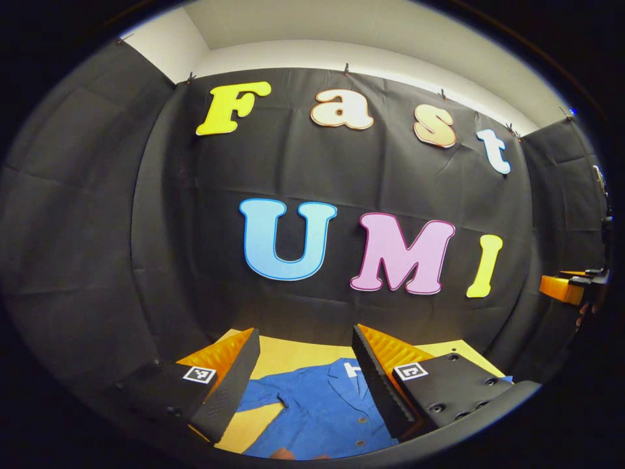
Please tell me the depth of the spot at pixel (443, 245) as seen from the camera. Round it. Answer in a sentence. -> It's roughly 0.64 m from the lens.
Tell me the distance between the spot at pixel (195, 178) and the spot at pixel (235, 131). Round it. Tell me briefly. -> Estimated: 0.26 m.
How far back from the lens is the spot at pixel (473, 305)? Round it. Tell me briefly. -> 0.67 m or so.
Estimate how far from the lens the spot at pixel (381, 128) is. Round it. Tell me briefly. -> Looks like 0.60 m.
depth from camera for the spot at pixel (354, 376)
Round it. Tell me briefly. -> Maybe 0.52 m.
